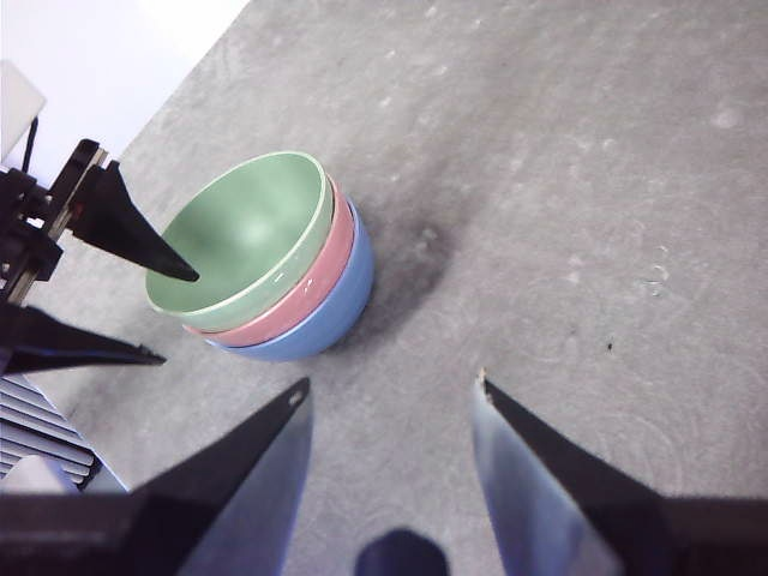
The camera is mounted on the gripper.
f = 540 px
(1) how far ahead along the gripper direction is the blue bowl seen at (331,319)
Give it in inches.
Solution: 8.5 inches
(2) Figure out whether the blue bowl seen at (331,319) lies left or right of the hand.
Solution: left
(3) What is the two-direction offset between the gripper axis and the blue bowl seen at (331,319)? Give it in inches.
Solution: 1.6 inches to the left, 3.2 inches down
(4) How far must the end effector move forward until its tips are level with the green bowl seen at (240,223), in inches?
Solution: 12.5 inches
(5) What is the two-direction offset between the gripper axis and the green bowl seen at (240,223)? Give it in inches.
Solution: 4.9 inches to the left, 1.6 inches down
